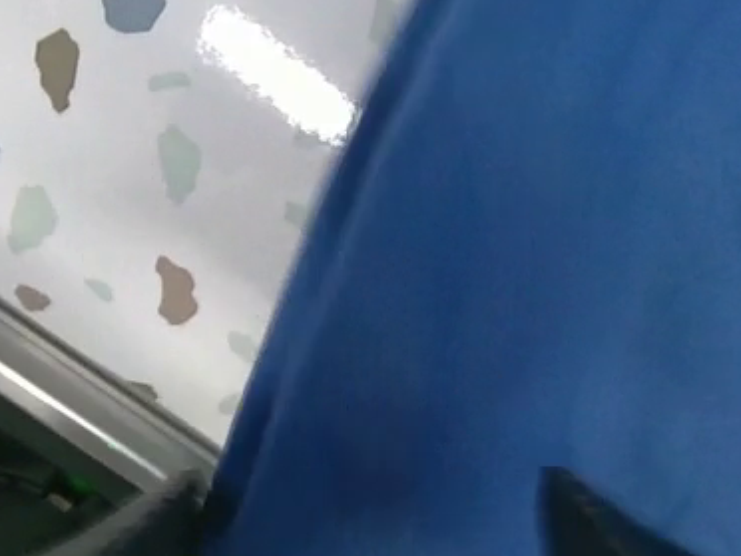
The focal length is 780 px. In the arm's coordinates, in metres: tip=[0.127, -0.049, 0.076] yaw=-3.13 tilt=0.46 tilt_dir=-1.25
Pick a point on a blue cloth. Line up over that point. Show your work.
Blue cloth: pixel (674, 228)
Spot straight below the gripper: (402, 393)
Error right in the image ≈ 0.060 m
Error up in the image ≈ 0.037 m
Image right, in the arm's axes = (cos(yaw), sin(yaw)) = (cos(-3.13), sin(-3.13)) = (-1.000, -0.012)
Image up, in the arm's axes = (-sin(yaw), cos(yaw)) = (0.012, -1.000)
Move = error right × image right + error up × image up = 0.060 × (-1.000, -0.012) + 0.037 × (0.012, -1.000) = (-0.060, -0.038) m
Target = tip + move = (0.127, -0.049) + (-0.060, -0.038) = (0.067, -0.087) m
Distance to move = √((-0.060)² + (-0.038)²) = 0.071 m
Lined up before the move (within 0.02 m)? 0.071 ≥ 0.02, so no
